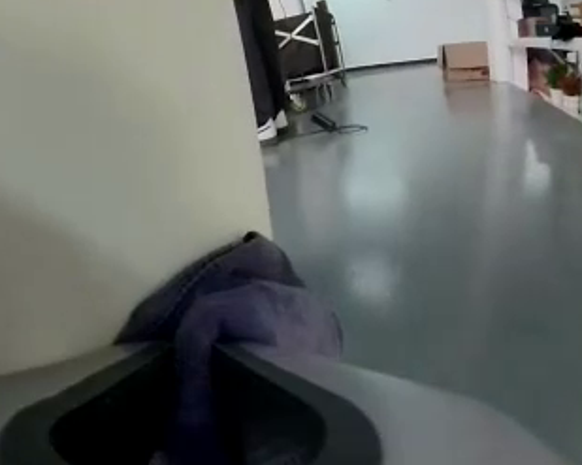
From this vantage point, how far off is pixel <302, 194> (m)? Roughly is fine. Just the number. 0.74
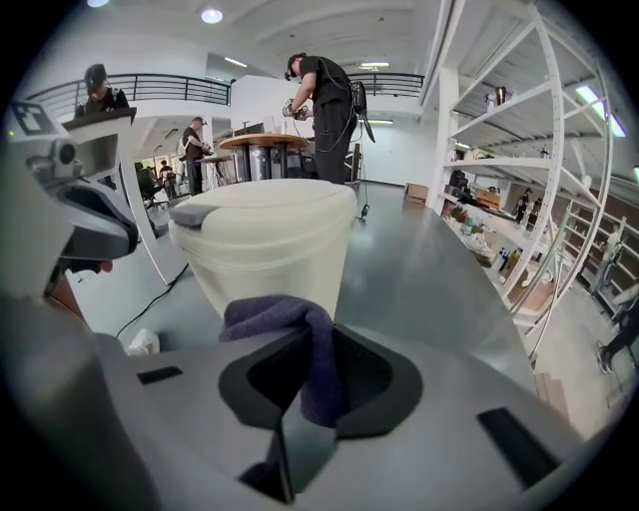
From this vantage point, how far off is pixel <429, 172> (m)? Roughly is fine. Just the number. 4.18
